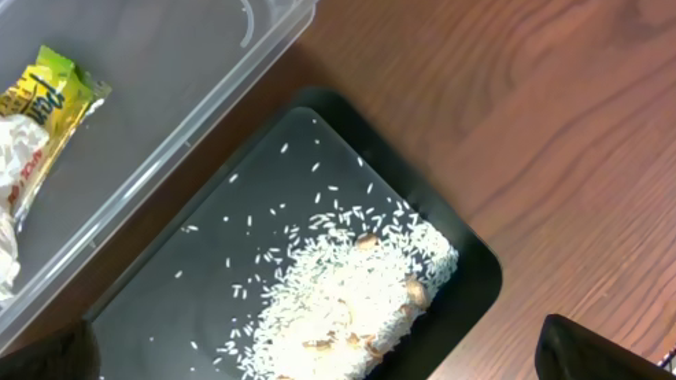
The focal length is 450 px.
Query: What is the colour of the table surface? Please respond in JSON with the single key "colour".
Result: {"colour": "brown"}
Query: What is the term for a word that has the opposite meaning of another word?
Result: A word with the opposite meaning of another word is called an antonym.
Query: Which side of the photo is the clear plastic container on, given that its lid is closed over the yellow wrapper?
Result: The clear plastic container is on the left side, but no closed lid covers the yellow wrapper, as the container is open.
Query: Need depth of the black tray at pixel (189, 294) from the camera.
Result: 0.280 m
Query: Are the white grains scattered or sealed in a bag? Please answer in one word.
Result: Scattered
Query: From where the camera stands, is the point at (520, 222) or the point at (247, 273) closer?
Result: the point at (247, 273)
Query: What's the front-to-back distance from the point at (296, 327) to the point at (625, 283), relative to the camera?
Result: 0.071 m
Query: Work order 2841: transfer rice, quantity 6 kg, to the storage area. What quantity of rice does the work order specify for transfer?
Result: The work order specifies 6 kg of rice.
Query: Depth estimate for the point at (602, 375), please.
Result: 0.076 m
